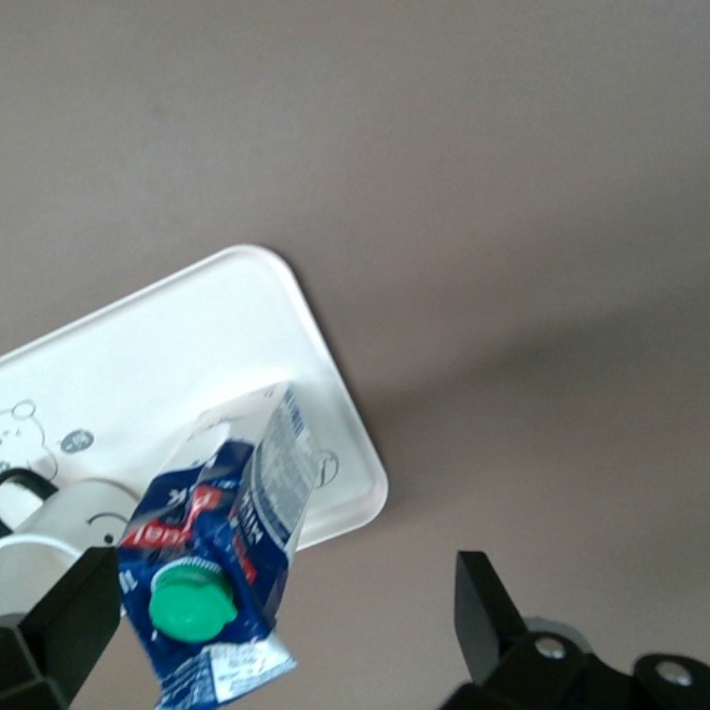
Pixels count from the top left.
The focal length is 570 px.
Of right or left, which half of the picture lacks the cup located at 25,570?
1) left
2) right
2
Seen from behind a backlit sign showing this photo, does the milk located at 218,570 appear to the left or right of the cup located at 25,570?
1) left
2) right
1
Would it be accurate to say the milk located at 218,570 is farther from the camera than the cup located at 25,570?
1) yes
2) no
2
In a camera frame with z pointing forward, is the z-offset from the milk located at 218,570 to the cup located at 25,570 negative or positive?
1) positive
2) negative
1
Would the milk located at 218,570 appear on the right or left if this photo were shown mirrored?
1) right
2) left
1
